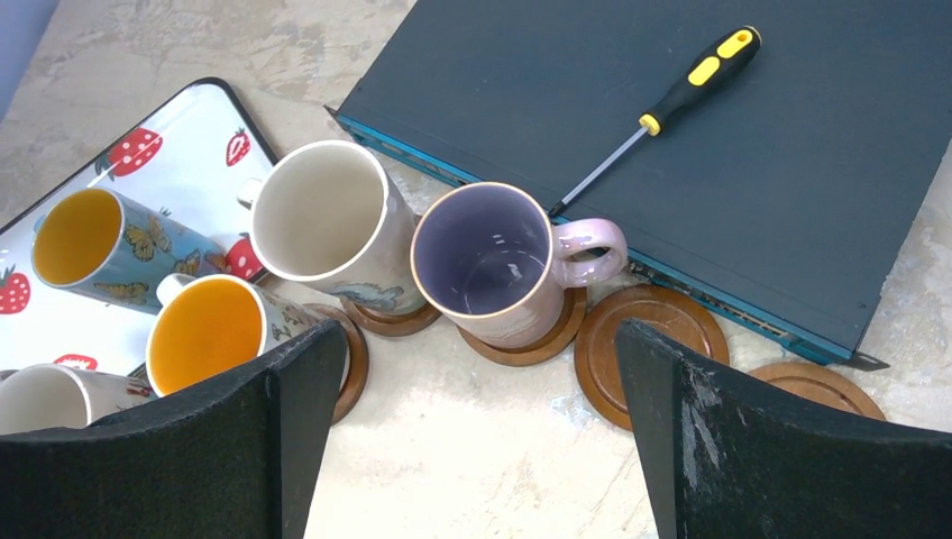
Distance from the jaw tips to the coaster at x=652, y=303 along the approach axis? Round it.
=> 13 cm
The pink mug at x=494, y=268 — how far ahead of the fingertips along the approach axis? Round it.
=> 17 cm
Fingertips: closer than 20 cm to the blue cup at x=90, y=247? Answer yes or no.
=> No
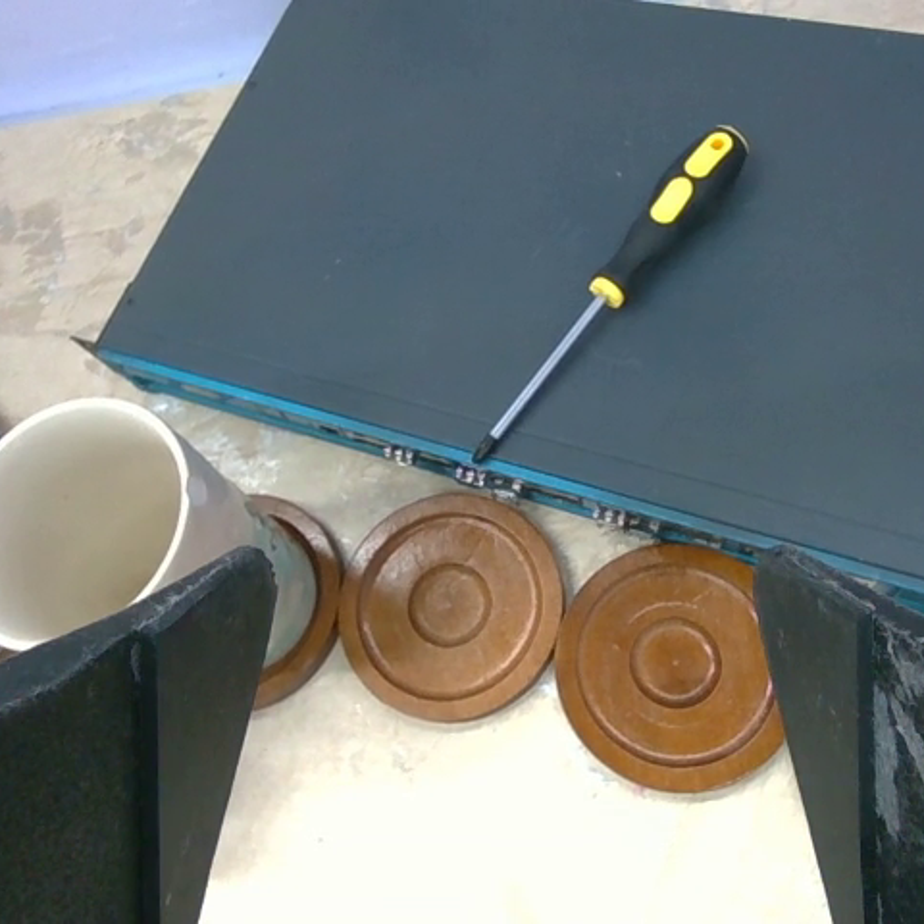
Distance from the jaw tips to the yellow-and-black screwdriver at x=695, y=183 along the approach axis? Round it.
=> 27 cm
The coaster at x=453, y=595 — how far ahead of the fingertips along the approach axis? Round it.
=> 12 cm
